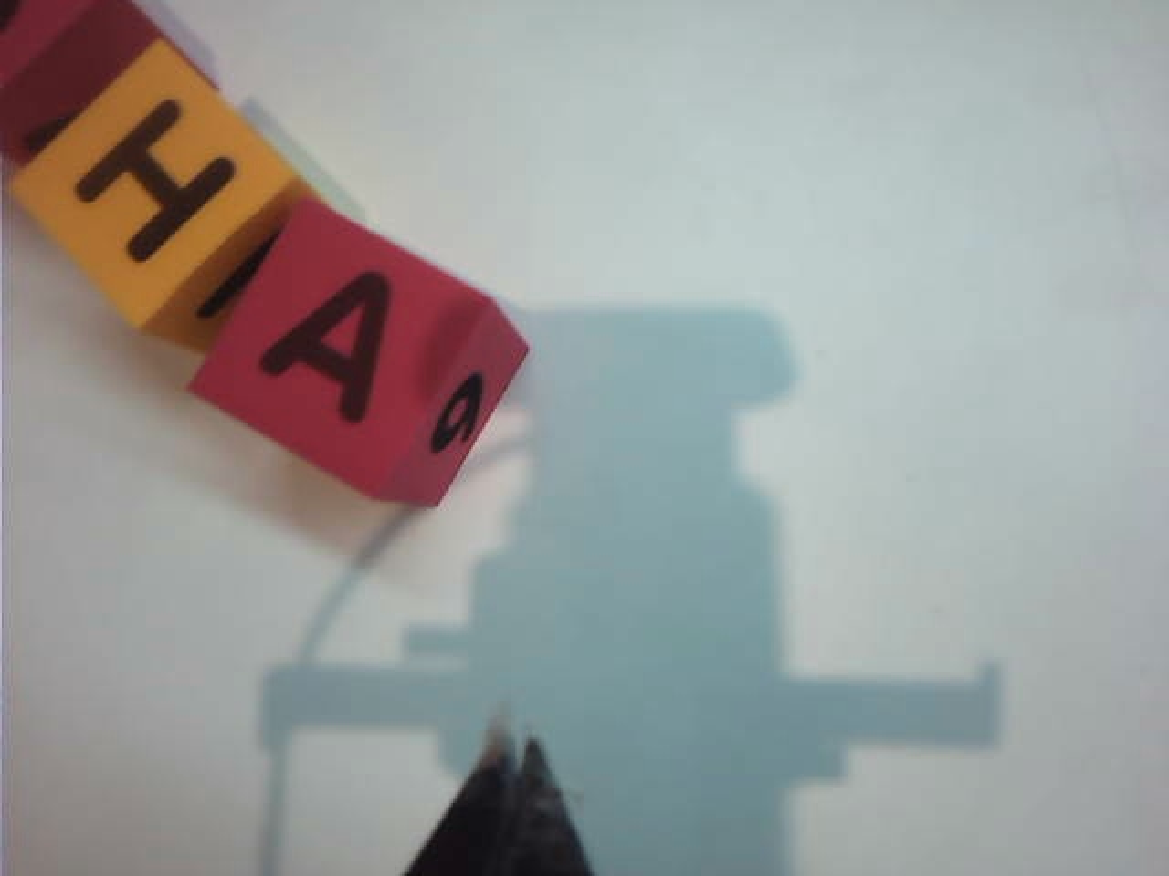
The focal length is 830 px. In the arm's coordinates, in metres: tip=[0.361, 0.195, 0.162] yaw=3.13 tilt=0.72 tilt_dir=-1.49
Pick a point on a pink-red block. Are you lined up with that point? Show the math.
Pink-red block: at (362, 356)
Spot straight below the gripper: (604, 654)
Offset right in the image: about -0.050 m
Offset up in the image: about 0.066 m
Image right, in the arm's axes = (cos(yaw), sin(yaw)) = (cos(3.13), sin(3.13)) = (-1.000, 0.012)
Image up, in the arm's axes = (-sin(yaw), cos(yaw)) = (-0.012, -1.000)
Move = offset right * image right + offset up * image up = -0.050 * (-1.000, 0.012) + 0.066 * (-0.012, -1.000) = (0.049, -0.067) m
New position = tip + move = (0.361, 0.195) + (0.049, -0.067) = (0.410, 0.128) m
Distance to move = sqrt(0.049^2 + (-0.067)^2) = 0.083 m
Lined up (within 0.02 m)? 0.083 >= 0.02, so no
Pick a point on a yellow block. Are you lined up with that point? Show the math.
Yellow block: at (159, 190)
Spot straight below the gripper: (604, 654)
Offset right in the image: about -0.098 m
Offset up in the image: about 0.104 m
Image right, in the arm's axes = (cos(yaw), sin(yaw)) = (cos(3.13), sin(3.13)) = (-1.000, 0.012)
Image up, in the arm's axes = (-sin(yaw), cos(yaw)) = (-0.012, -1.000)
Move = offset right * image right + offset up * image up = -0.098 * (-1.000, 0.012) + 0.104 * (-0.012, -1.000) = (0.097, -0.105) m
New position = tip + move = (0.361, 0.195) + (0.097, -0.105) = (0.458, 0.090) m
Distance to move = sqrt(0.097^2 + (-0.105)^2) = 0.143 m
Lined up (within 0.02 m)? 0.143 >= 0.02, so no
